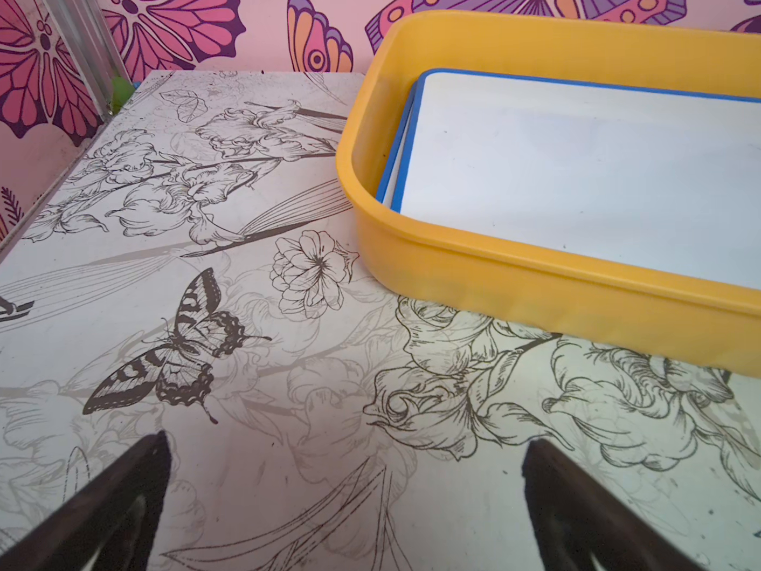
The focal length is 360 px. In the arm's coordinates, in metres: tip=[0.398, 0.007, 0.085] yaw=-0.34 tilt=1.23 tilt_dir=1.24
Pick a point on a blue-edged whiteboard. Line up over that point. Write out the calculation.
Blue-edged whiteboard: pixel (732, 190)
Where the gripper would land: (350, 517)
Error right in the picture ~ 0.236 m
Error up in the picture ~ 0.150 m
Picture right, in the arm's axes = (cos(yaw), sin(yaw)) = (cos(-0.34), sin(-0.34)) = (0.943, -0.333)
Picture up, in the arm's axes = (-sin(yaw), cos(yaw)) = (0.333, 0.943)
Move = error right * picture right + error up * picture up = 0.236 * (0.943, -0.333) + 0.150 * (0.333, 0.943) = (0.272, 0.063) m
Goal = tip + move = (0.398, 0.007) + (0.272, 0.063) = (0.670, 0.070) m
Length of the move = sqrt(0.272**2 + 0.063**2) = 0.279 m
Lined up already (within 0.02 m)? 0.279 >= 0.02, so no
